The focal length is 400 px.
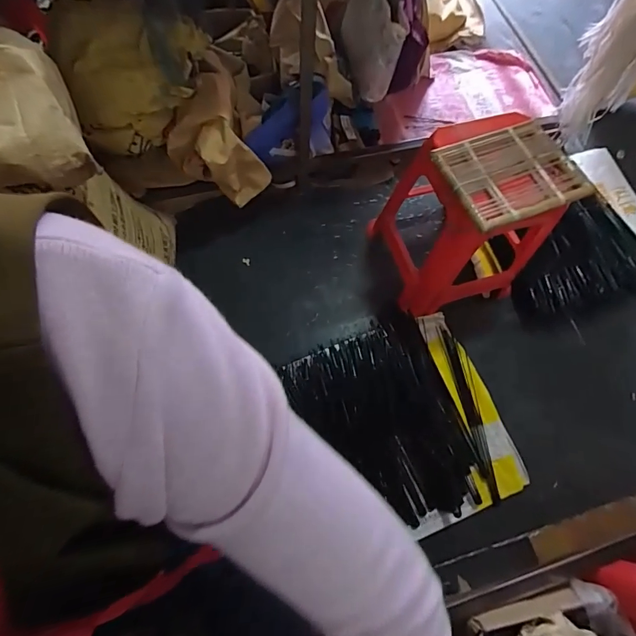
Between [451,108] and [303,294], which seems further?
[451,108]

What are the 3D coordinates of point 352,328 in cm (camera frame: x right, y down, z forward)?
(10.6, 3.1, 121.8)

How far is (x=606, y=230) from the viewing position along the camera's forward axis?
4.362 feet

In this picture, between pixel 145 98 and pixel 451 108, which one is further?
pixel 451 108

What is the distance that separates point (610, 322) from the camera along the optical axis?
122.2cm

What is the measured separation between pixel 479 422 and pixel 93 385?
1149 mm

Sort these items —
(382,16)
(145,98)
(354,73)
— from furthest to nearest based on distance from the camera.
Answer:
(354,73) > (382,16) > (145,98)

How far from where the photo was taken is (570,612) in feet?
2.520

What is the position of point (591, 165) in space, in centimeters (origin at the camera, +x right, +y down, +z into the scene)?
(99.4, -55.4, 143.7)

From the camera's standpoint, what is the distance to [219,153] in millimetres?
1028

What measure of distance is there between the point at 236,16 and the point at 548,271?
4.292 ft

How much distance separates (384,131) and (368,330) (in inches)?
32.05

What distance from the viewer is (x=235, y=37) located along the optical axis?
1267 millimetres

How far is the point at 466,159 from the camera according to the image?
0.901 metres

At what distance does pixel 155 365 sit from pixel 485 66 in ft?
6.423

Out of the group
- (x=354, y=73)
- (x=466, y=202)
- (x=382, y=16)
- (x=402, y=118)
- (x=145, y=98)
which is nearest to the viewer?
(x=466, y=202)

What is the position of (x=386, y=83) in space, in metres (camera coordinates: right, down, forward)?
(0.215, -0.738, 1.244)

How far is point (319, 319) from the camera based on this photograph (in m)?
1.226

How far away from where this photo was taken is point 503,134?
0.922 m

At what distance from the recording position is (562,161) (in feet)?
2.948

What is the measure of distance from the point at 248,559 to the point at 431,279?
3.278 feet

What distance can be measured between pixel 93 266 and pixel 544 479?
126.3cm
